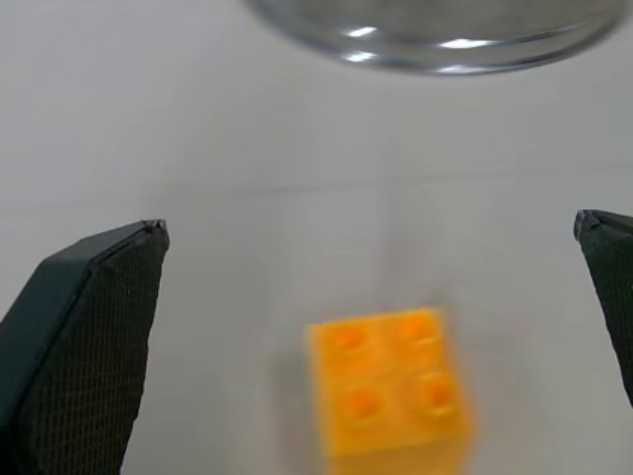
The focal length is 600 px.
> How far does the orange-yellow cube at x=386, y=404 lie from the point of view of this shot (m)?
0.133 meters.
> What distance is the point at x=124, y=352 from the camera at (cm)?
8.1 centimeters.
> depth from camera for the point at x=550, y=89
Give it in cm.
26.9 centimeters.
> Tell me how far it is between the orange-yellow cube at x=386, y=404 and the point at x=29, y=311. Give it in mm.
86 millimeters.
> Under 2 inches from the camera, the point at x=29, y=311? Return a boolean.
False
